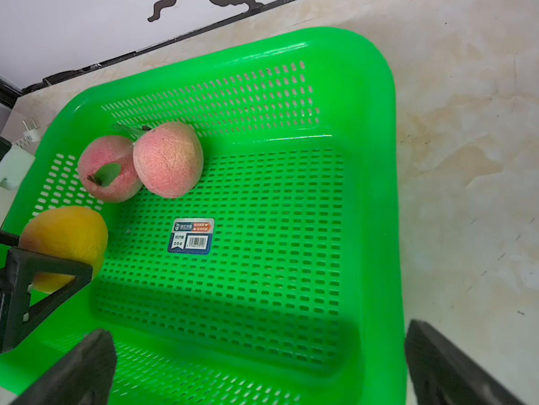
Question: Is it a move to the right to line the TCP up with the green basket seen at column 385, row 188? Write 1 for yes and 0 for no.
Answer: 1

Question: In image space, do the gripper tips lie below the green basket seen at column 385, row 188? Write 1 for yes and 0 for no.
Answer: 1

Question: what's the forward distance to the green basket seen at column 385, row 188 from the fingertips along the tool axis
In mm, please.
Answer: 86 mm

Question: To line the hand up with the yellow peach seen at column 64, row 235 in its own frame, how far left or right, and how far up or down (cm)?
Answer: 18.4 cm left, 9.3 cm down

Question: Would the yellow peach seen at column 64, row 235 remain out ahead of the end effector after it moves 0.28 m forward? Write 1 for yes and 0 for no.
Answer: 0

